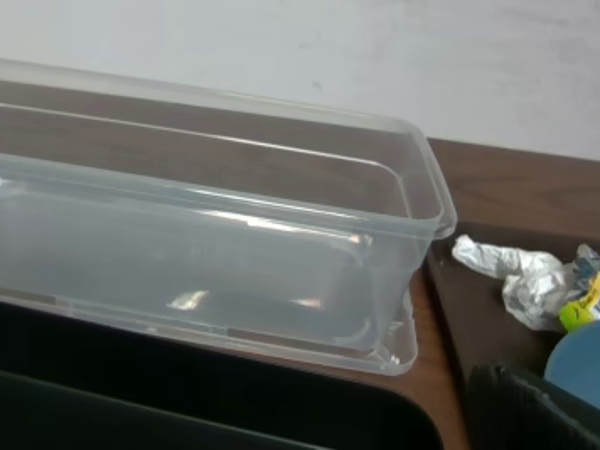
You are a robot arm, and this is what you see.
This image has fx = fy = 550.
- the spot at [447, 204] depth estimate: 12.0 in.
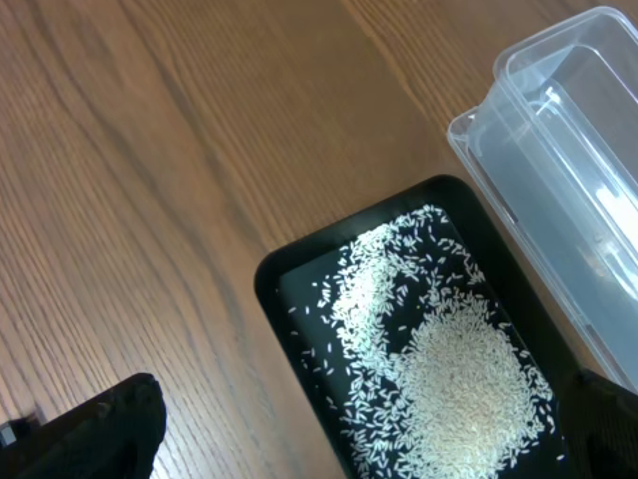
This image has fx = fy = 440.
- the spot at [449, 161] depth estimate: 15.5 in.
